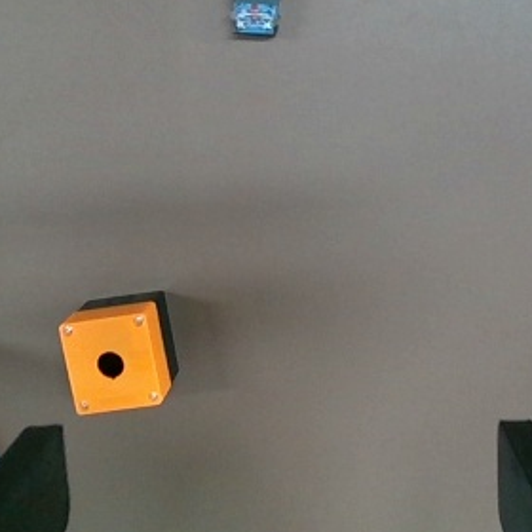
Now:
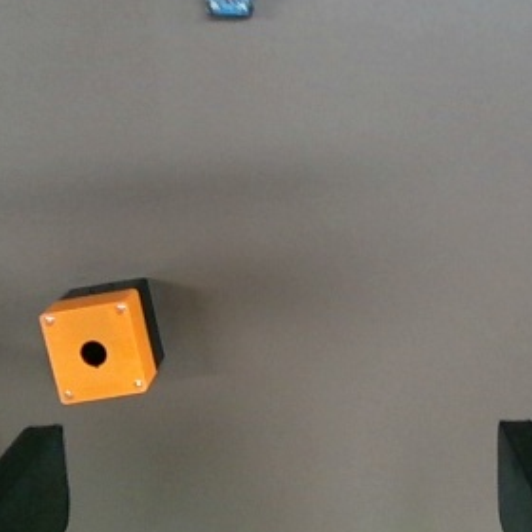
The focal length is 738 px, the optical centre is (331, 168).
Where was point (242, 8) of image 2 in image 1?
[267, 28]
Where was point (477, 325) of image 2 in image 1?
[491, 346]
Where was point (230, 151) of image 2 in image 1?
[251, 167]
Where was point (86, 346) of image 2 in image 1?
[103, 357]
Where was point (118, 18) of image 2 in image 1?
[145, 34]
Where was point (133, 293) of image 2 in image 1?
[151, 305]
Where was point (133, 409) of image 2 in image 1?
[148, 421]
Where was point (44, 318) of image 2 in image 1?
[63, 328]
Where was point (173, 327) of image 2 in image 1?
[189, 341]
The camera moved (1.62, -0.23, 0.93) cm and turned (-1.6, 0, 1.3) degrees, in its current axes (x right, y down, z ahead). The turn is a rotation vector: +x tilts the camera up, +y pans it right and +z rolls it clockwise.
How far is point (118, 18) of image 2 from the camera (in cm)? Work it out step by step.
Match in image 1: (145, 34)
Lens distortion: small
Corrected for the turn = (145, 34) rotated by (1.6, 0, -1.3) degrees = (141, 17)
Shift in x = 141 − 118 = 23 px
Pixels from centre = 141 − 331 = -190 px
Depth = (focal length × move right − pixels from centre × move ahead) / shift = (738 × 1.62 − (-190) × 0.93) / 23 = (1195.56 − (-176.7)) / 23 = 1372.26 / 23 = 59.7 cm
